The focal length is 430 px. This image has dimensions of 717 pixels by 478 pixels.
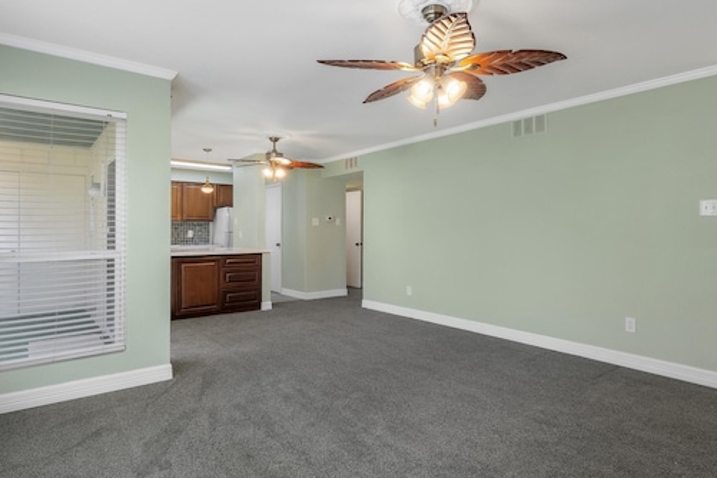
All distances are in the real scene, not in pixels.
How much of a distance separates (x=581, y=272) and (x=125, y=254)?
400 centimetres

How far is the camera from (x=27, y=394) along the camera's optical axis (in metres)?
2.95

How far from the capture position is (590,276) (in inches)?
158

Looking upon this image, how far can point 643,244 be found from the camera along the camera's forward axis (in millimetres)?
3651

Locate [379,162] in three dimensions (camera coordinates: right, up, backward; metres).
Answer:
(0.33, 1.13, -6.45)

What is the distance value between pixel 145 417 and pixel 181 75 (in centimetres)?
260

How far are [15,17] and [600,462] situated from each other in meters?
4.19

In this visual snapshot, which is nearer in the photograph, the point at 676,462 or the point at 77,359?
the point at 676,462

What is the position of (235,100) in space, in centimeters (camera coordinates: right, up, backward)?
(-118, 133, -425)

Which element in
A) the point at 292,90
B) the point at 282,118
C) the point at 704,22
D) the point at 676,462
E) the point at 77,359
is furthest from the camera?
the point at 282,118

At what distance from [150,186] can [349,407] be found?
2242 millimetres

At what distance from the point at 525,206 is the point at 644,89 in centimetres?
146

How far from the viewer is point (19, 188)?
2.96 metres

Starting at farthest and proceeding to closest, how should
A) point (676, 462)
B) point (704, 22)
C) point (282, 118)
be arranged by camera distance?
1. point (282, 118)
2. point (704, 22)
3. point (676, 462)

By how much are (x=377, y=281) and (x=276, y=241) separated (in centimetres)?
258

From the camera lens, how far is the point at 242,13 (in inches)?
102

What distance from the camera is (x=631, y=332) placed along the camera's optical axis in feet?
12.2

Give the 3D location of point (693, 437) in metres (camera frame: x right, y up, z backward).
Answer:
(1.99, -1.18, -2.46)

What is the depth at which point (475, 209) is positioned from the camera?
5.08 meters

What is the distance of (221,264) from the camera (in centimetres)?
627

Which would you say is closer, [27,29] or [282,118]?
[27,29]

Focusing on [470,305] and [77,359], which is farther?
[470,305]

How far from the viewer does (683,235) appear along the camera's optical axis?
3.42 m
